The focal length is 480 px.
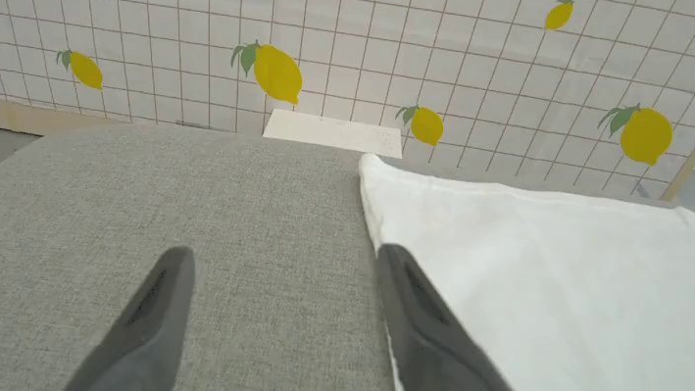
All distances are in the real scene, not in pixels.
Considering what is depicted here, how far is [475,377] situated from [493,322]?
13.0 centimetres

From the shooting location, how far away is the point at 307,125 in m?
0.814

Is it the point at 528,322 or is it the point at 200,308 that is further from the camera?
the point at 528,322

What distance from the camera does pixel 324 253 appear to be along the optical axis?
0.234 m

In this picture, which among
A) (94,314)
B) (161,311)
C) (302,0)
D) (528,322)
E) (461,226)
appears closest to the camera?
(161,311)

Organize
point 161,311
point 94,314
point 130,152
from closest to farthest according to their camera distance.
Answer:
point 161,311 → point 94,314 → point 130,152

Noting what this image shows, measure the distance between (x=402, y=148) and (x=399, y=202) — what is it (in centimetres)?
60.5

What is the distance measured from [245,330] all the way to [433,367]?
11.1 centimetres

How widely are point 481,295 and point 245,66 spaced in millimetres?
671

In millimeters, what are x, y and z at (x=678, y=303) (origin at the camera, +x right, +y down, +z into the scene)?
(154, 51, 246)

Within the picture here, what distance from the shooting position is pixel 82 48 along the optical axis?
78.5cm

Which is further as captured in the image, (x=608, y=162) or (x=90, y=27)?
(x=608, y=162)

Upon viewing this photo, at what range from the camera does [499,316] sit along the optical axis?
0.706 ft

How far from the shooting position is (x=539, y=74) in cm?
79.5

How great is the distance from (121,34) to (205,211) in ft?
2.173

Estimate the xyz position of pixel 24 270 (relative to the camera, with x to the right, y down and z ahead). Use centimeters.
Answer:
(-14.7, 3.4, 19.7)

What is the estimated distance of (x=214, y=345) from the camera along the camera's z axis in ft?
0.588

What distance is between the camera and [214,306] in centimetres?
19.5

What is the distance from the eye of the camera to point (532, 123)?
0.840 m

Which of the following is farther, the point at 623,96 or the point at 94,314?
the point at 623,96

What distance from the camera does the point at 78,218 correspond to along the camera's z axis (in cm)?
23.3

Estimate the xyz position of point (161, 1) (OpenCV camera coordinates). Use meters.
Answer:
(-0.293, -0.308, 0.741)

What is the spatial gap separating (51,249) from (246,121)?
2.172ft
